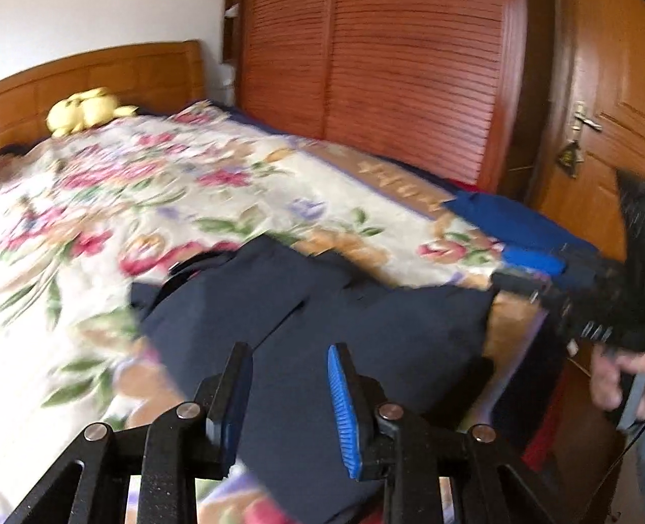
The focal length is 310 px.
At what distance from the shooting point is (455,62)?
65.7 centimetres

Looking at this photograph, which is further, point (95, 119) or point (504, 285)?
point (95, 119)

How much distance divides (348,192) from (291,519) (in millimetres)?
611

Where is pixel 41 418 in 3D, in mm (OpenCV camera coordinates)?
(-277, 157, 188)

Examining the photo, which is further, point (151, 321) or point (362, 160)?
point (362, 160)

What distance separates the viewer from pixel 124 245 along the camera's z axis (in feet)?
1.494

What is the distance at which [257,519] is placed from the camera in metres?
0.170

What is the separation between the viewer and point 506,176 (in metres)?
0.725

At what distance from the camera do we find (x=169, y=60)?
4.410ft

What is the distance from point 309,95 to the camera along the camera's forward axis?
1111 mm

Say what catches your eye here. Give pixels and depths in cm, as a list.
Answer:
- dark navy garment [324, 321]: 24.9 cm
- floral bedspread [96, 199]: 60.2 cm

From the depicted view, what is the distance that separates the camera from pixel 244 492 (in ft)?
0.620

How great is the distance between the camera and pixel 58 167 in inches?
31.42

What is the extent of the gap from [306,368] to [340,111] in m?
1.016

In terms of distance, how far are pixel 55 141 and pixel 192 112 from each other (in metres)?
0.700

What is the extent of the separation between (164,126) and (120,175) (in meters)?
0.530

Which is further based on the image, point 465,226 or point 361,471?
point 465,226

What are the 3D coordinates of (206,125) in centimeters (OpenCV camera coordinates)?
(-49.8, -61.7, 123.4)
